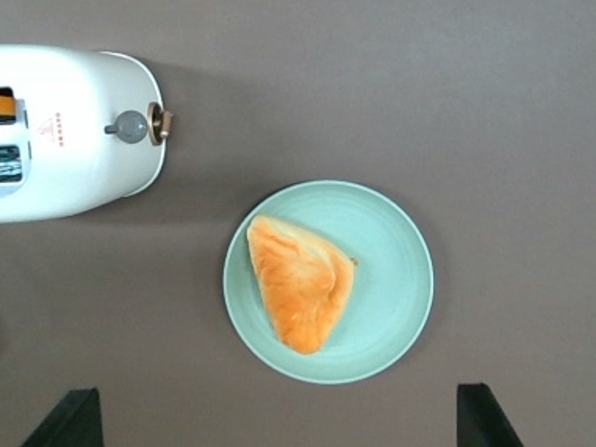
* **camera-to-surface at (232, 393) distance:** 631 millimeters
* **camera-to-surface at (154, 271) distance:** 612 millimeters
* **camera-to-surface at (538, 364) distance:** 602 millimeters
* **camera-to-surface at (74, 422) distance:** 128 millimeters
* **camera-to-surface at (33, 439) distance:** 120 millimeters
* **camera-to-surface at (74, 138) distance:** 425 millimeters
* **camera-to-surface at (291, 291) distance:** 554 millimeters
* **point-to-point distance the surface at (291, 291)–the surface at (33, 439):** 436 millimeters
